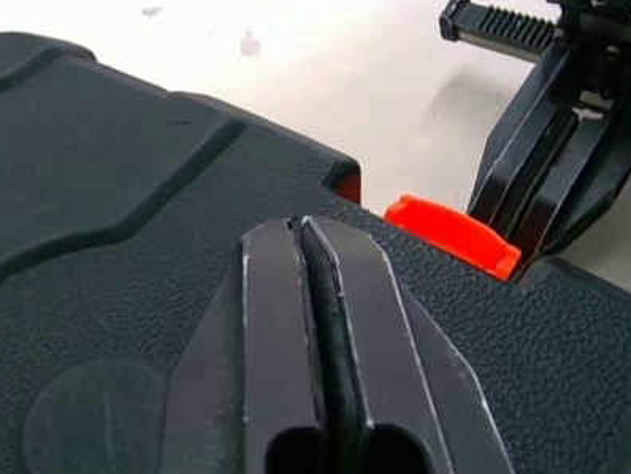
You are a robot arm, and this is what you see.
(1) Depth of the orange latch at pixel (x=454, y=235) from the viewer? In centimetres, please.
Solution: approximately 14.1 cm
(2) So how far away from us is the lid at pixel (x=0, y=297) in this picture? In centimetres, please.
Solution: approximately 11.1 cm
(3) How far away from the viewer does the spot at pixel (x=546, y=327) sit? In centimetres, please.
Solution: approximately 10.9 cm
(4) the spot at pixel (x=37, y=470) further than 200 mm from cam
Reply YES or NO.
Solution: NO
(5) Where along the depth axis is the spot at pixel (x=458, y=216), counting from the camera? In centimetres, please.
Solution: approximately 14.3 cm
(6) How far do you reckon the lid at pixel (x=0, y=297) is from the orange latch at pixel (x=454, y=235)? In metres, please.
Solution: approximately 0.094 m
